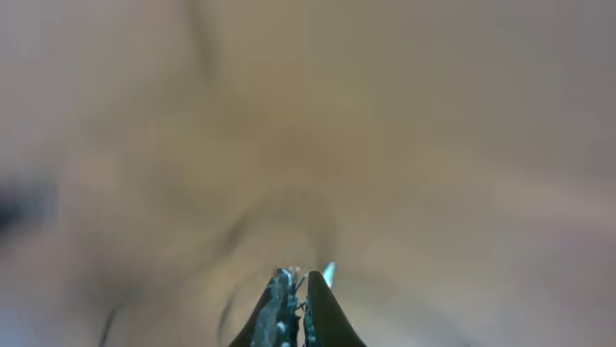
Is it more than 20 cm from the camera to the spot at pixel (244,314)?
yep
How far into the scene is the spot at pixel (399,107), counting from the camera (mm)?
575 mm
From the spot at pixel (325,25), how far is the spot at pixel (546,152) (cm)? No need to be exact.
41 cm
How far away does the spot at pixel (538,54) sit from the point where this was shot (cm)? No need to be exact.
40 cm
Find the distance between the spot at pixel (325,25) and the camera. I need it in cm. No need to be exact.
56 cm
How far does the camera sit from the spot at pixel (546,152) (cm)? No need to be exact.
46 cm
